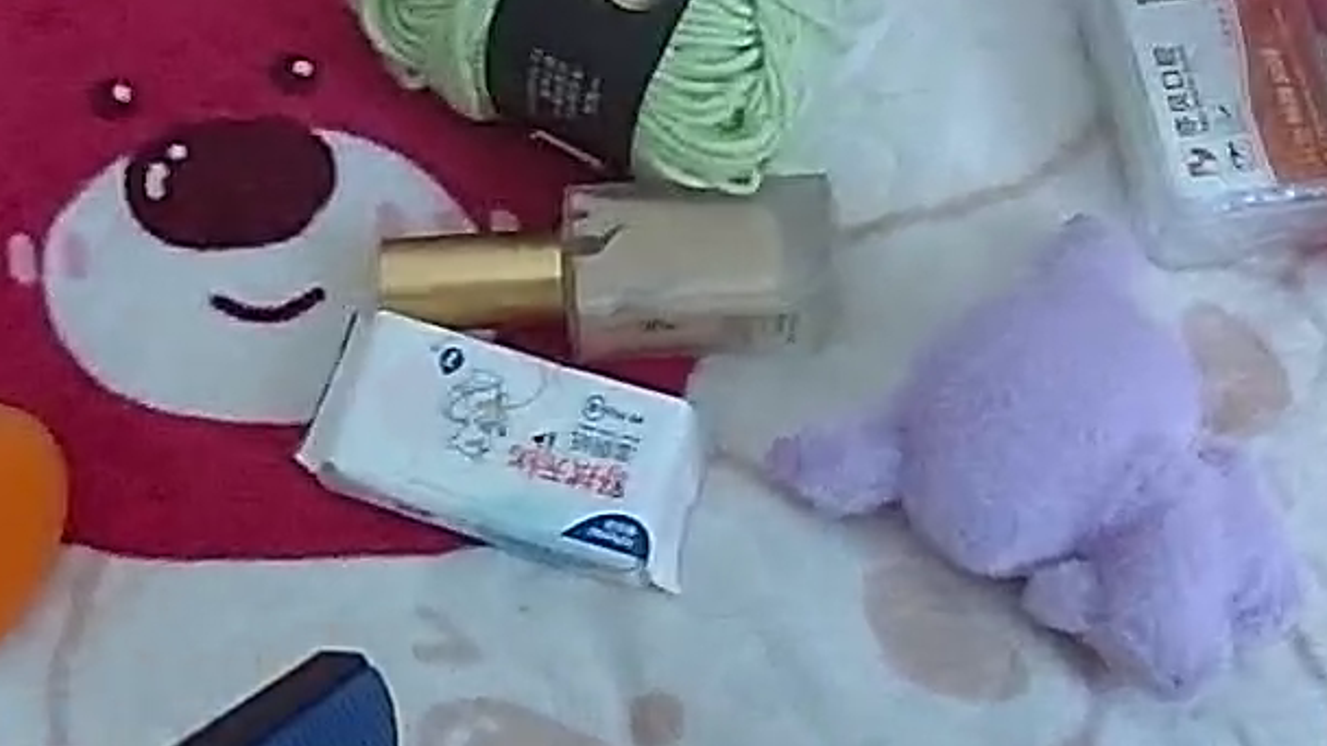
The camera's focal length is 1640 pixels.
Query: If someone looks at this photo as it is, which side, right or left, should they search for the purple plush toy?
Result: right
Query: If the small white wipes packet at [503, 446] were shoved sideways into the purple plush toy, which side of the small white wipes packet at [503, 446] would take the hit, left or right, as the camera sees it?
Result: right
